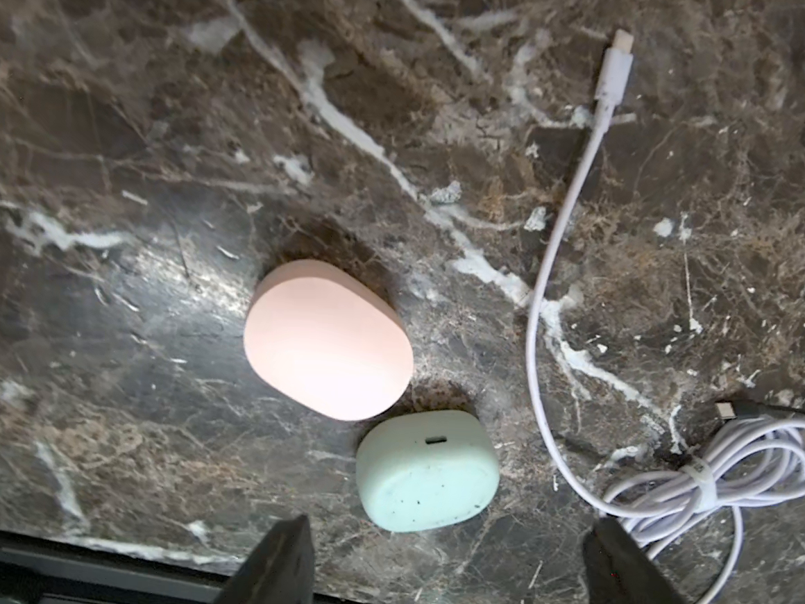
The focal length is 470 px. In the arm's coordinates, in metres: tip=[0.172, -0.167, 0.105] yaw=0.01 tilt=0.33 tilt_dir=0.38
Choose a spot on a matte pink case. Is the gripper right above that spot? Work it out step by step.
Matte pink case: at (327, 341)
Spot straight below the gripper: (379, 363)
Error right in the image ≈ -0.017 m
Error up in the image ≈ 0.010 m
Image right, in the arm's axes = (cos(yaw), sin(yaw)) = (cos(0.01), sin(0.01)) = (1.000, 0.010)
Image up, in the arm's axes = (-sin(yaw), cos(yaw)) = (-0.010, 1.000)
Move = error right * image right + error up * image up = -0.017 * (1.000, 0.010) + 0.010 * (-0.010, 1.000) = (-0.017, 0.010) m
New position = tip + move = (0.172, -0.167) + (-0.017, 0.010) = (0.155, -0.157) m
Distance to move = sqrt((-0.017)^2 + 0.010^2) = 0.01972 m
Lined up (within 0.02 m)? 0.01972 < 0.02, so yes
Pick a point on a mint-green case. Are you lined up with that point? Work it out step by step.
Mint-green case: at (427, 470)
Spot straight below the gripper: (379, 363)
Error right in the image ≈ 0.016 m
Error up in the image ≈ -0.045 m
Image right, in the arm's axes = (cos(yaw), sin(yaw)) = (cos(0.01), sin(0.01)) = (1.000, 0.010)
Image up, in the arm's axes = (-sin(yaw), cos(yaw)) = (-0.010, 1.000)
Move = error right * image right + error up * image up = 0.016 * (1.000, 0.010) + (-0.045) * (-0.010, 1.000) = (0.016, -0.045) m
New position = tip + move = (0.172, -0.167) + (0.016, -0.045) = (0.188, -0.212) m
Distance to move = sqrt(0.016^2 + (-0.045)^2) = 0.048 m
Lined up (within 0.02 m)? 0.048 >= 0.02, so no
